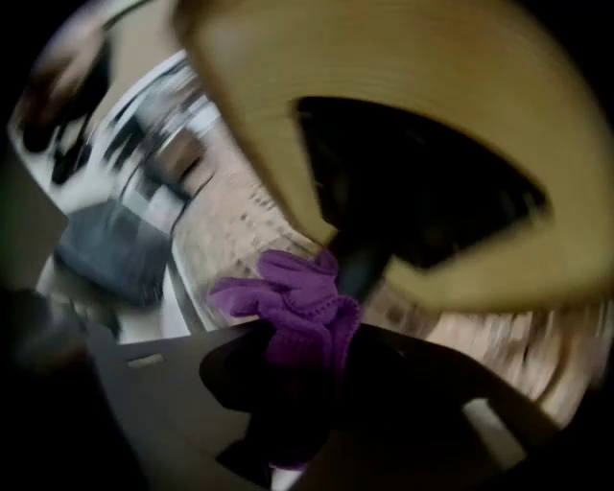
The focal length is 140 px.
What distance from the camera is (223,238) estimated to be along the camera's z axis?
80.8 centimetres

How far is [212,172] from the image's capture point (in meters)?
1.262

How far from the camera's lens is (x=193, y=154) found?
1.143 m

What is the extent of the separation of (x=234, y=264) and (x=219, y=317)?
27.8 centimetres

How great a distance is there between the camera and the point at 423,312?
1.105 feet

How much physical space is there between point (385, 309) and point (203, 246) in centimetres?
107.8

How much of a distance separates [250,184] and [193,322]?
37.06 inches

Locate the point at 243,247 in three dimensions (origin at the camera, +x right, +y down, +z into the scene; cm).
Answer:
(-33.7, 0.6, 70.5)

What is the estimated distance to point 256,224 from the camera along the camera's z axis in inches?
28.91

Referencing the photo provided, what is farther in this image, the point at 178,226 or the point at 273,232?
the point at 178,226

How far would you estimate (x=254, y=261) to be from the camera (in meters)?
0.641

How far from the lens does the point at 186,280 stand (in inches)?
31.77

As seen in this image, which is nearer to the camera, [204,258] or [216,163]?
[204,258]

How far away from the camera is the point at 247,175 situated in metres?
1.006

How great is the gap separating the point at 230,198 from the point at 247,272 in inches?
25.37

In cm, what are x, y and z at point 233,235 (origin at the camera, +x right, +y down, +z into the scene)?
(-43.3, -6.6, 77.6)

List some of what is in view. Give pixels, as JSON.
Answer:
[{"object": "purple cloth", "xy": [298, 308]}]

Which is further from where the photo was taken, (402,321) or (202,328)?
(202,328)
